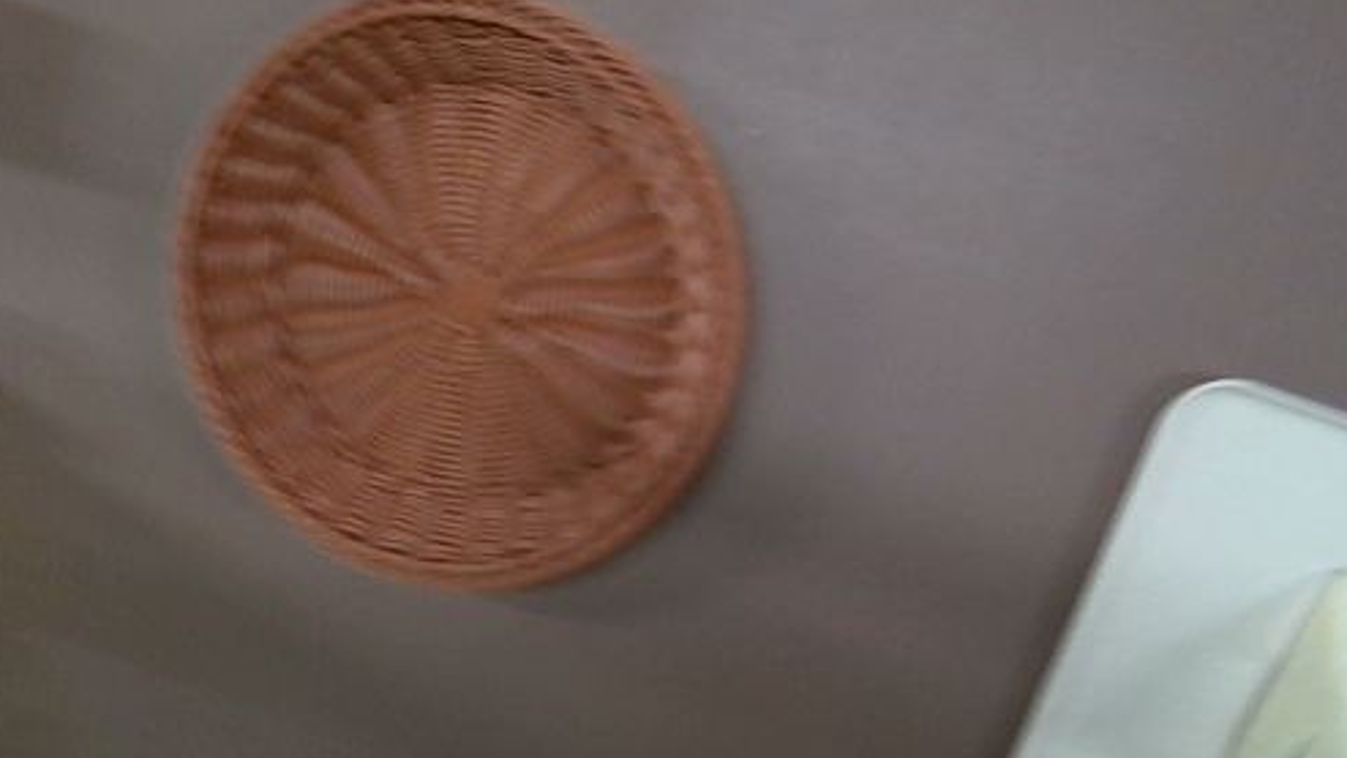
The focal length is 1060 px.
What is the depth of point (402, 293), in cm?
56.4
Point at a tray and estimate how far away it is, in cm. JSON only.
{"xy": [1190, 620], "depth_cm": 55.8}
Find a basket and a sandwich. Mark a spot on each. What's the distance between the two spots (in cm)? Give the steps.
Basket: pixel (464, 284), depth ≈ 55.8 cm
Sandwich: pixel (1340, 718), depth ≈ 50.5 cm
Difference in the image plane ≈ 48.4 cm
Depth difference = 55.8 - 50.5 = 5.3 cm
Distance = sqrt(difference in the image plane^2 + depth difference^2) = sqrt(48.4^2 + 5.3^2) = 48.7 cm
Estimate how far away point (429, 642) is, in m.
0.615
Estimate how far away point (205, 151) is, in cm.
51.7
